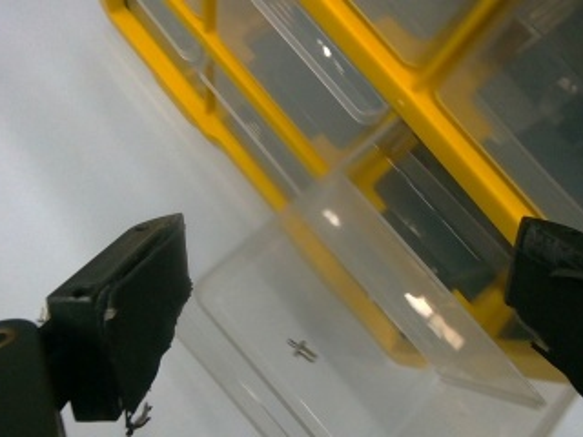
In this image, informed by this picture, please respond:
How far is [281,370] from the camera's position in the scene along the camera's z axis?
12.29 inches

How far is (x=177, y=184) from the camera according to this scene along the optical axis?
13.25 inches

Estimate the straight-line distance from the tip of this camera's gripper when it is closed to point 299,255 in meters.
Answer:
0.229

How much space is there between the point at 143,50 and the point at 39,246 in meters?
0.179

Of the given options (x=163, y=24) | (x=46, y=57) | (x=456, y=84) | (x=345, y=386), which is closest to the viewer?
(x=456, y=84)

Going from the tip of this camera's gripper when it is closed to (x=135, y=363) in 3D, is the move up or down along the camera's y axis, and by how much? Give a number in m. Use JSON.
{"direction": "down", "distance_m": 0.020}

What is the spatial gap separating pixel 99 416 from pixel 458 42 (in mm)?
127

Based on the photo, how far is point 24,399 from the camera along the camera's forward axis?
0.167ft

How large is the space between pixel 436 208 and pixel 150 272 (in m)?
0.195

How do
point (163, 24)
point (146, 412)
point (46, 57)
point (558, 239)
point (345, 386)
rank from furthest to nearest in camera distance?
point (46, 57) → point (345, 386) → point (146, 412) → point (163, 24) → point (558, 239)

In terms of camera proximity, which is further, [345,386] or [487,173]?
[345,386]

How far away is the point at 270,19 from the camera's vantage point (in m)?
0.166

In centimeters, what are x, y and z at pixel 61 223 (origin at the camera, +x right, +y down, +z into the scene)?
(-17.7, 0.3, 31.1)

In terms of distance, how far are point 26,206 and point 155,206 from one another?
0.308 feet

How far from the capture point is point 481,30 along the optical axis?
0.110 m

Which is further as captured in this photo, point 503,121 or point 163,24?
point 163,24

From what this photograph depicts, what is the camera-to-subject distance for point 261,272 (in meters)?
0.330

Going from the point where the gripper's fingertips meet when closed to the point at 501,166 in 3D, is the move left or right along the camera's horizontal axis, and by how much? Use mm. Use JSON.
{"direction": "right", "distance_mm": 60}

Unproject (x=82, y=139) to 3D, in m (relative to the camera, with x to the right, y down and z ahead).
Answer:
(-0.172, -0.065, 0.332)

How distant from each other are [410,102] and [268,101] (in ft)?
0.378

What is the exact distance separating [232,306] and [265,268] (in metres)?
0.040

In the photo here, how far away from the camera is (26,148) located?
321 millimetres

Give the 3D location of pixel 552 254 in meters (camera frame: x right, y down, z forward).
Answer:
(0.053, 0.007, 0.078)

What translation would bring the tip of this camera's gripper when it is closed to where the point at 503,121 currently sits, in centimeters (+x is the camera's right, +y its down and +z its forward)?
(5.9, -3.9, 1.9)

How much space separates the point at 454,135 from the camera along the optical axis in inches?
5.41

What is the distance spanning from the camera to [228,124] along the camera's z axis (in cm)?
32.0
